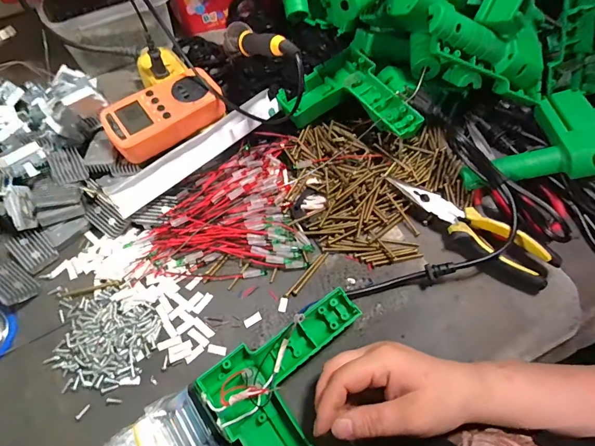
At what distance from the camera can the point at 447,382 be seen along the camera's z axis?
28.6 cm

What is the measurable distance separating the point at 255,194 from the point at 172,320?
0.521 feet

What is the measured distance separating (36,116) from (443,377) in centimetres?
54.9

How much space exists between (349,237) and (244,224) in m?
0.114

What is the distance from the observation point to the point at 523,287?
38.7 cm

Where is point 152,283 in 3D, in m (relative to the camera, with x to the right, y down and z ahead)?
(-0.149, 0.062, 0.388)

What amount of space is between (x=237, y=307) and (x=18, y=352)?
0.683 ft

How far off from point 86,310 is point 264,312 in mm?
177

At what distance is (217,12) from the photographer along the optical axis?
582mm

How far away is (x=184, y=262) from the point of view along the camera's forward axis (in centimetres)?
39.7

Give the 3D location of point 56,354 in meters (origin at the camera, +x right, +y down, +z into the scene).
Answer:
(-0.225, 0.123, 0.352)

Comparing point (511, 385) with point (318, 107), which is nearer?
point (511, 385)

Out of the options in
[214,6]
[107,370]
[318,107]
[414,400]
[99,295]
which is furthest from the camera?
[214,6]

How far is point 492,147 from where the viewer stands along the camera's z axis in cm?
47.4

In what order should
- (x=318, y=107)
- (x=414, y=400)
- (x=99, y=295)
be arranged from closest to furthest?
(x=414, y=400) → (x=99, y=295) → (x=318, y=107)

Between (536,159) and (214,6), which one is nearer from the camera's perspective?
(536,159)

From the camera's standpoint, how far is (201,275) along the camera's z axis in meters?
0.391

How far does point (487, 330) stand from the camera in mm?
369

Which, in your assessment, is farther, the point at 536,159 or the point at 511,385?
the point at 536,159

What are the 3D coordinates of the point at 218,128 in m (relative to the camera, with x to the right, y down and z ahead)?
(-0.092, -0.110, 0.439)

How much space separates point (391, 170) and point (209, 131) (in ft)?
0.712

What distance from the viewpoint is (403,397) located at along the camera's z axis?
277mm

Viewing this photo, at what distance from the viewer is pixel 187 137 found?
425 mm
